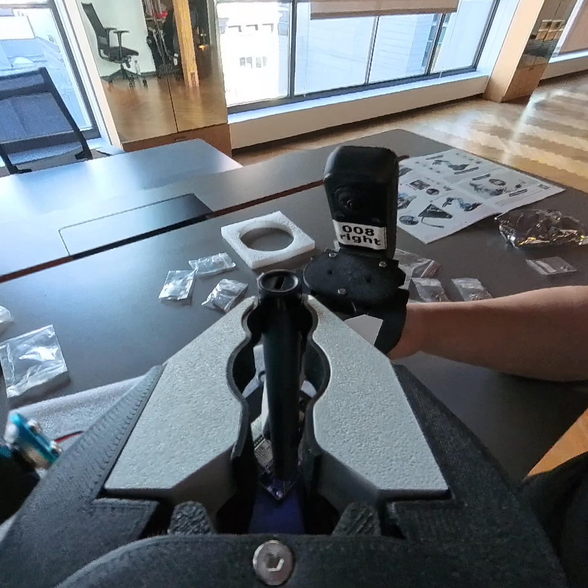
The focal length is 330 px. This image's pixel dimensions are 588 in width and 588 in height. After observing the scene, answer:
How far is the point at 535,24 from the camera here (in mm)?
5241

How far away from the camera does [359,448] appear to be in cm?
6.9

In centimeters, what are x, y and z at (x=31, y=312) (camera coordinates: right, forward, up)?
(-34.8, 42.9, -2.9)

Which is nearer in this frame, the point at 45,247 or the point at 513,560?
the point at 513,560

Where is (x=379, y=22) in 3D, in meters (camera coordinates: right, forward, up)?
(0.995, 4.385, 3.149)

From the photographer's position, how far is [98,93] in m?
2.603

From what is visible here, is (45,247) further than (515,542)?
Yes

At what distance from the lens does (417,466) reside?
6.5 cm

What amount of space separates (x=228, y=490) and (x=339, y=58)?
5.101 m

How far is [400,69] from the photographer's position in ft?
16.325

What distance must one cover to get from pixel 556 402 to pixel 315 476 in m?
0.402

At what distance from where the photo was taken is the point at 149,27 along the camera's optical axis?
98.99 inches

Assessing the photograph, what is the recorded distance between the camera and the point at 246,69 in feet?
12.132

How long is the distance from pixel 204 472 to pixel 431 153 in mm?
995

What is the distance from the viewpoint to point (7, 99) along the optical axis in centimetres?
185.6

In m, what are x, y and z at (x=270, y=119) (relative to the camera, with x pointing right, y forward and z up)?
(-0.261, 3.798, 1.815)

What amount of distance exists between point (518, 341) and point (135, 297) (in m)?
0.454

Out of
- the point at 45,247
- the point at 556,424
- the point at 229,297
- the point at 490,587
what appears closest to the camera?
the point at 490,587

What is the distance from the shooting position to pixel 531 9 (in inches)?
204.30

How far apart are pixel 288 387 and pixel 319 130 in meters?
4.776

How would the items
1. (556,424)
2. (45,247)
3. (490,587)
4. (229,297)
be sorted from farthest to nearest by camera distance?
(45,247) > (229,297) > (556,424) > (490,587)

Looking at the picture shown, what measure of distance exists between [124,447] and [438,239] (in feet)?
2.018

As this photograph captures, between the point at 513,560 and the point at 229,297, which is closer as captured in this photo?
the point at 513,560
